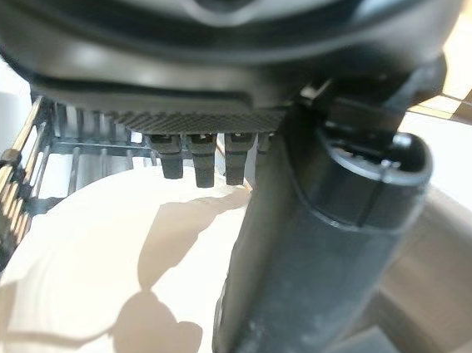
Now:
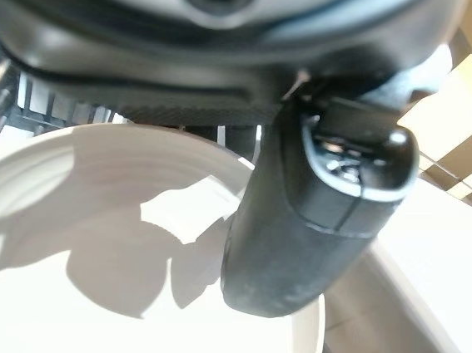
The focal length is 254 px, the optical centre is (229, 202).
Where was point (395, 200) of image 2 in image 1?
on the gripper
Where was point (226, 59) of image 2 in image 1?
on the gripper
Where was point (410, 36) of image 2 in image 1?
on the gripper
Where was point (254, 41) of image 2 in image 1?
on the gripper
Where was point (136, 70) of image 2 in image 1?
on the gripper
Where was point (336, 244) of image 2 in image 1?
on the gripper
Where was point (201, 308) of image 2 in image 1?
hidden
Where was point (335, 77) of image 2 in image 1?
on the gripper
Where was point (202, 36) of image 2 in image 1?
on the gripper
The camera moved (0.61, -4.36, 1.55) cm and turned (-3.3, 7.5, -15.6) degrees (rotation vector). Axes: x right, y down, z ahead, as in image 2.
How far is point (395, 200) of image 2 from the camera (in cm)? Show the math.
Match in image 1: it moves with the camera, so can't triangulate
Estimated depth ≈ 5.0 cm
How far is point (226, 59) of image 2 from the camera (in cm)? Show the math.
Match in image 1: it moves with the camera, so can't triangulate
Estimated depth ≈ 4.7 cm
